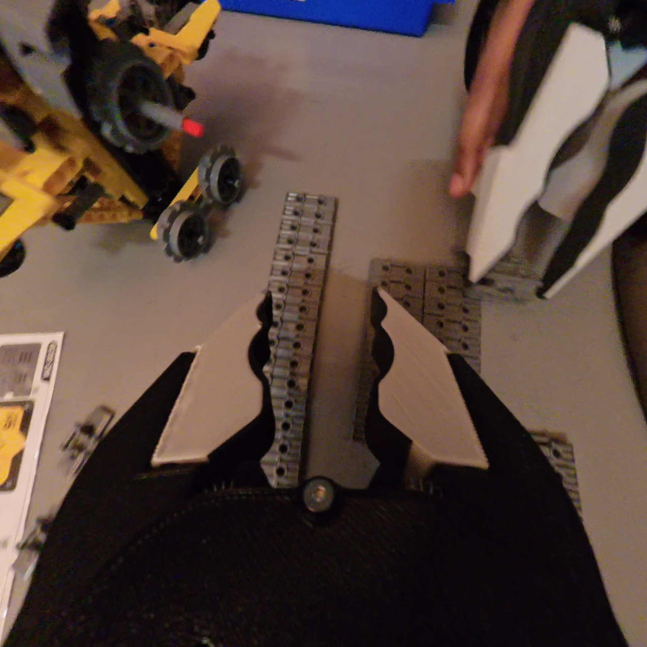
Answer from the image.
**Question:** How far away does the blue bin at pixel 332,14 sit from the point where this was shot? Round it.
**Answer:** 25 centimetres

**Question:** How far away does the long grey track strip at pixel 301,245 sit from the point where this was shot? Round it.
**Answer:** 19 centimetres

**Question:** How far away does point 475,449 sit from the point where this was shot? Round it.
**Answer:** 6 centimetres

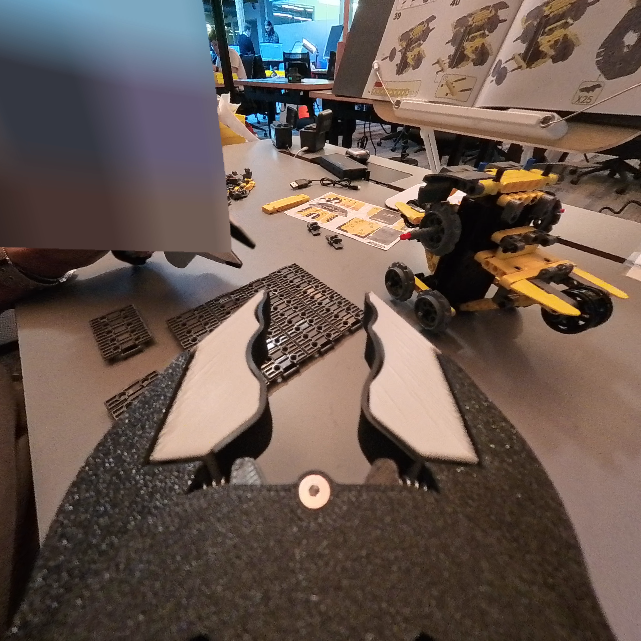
**Question:** How far away does the holder at pixel 481,120 sit from the point where this was shot? Round it.
**Answer:** 31 centimetres

**Question:** How far away does point 608,210 sit from the point where this was shot? Round it.
**Answer:** 229 centimetres

**Question:** How far away does point 380,149 sit from the point where this was shot? Round it.
**Answer:** 373 centimetres

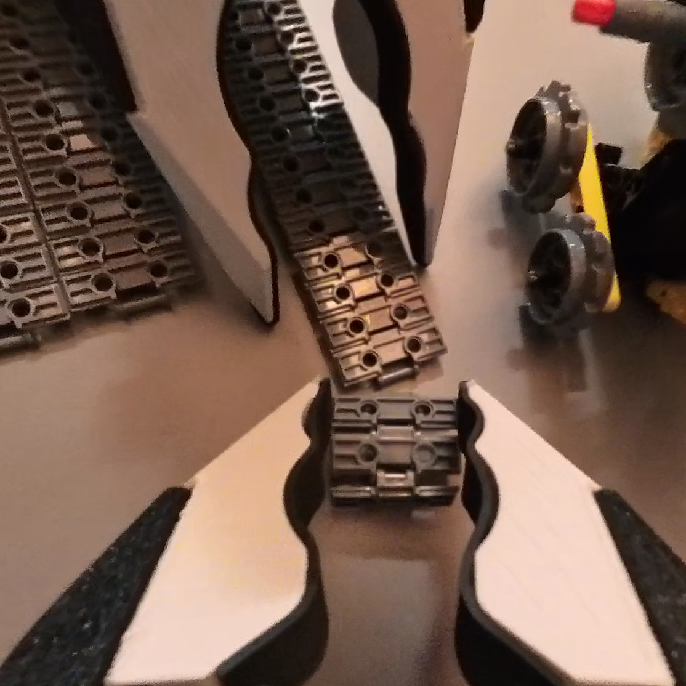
**Question:** How far away does the short track segment at pixel 395,447 sit from the point where this was shot? Round it.
**Answer:** 14 centimetres

**Question:** How far away does point 76,654 sit from the point where this was shot? Round it.
**Answer:** 6 centimetres

**Question:** How far away does point 473,205 sit from the point where this was shot? Round it.
**Answer:** 20 centimetres

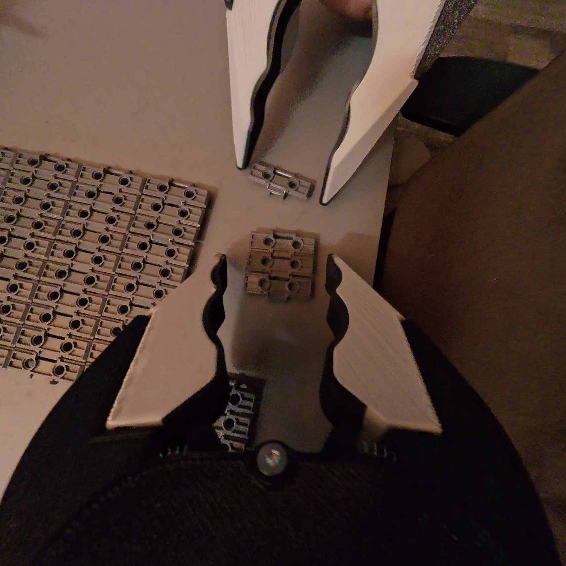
**Question:** How far away does the pale tabletop at pixel 112,89 sit from the point where this was shot? Round it.
**Answer:** 18 centimetres

**Question:** How far away does point 466,77 sit from the point where this was shot? Round it.
**Answer:** 29 centimetres

**Question:** How far away does point 12,36 sit from the point where this was shot? Round it.
**Answer:** 18 centimetres

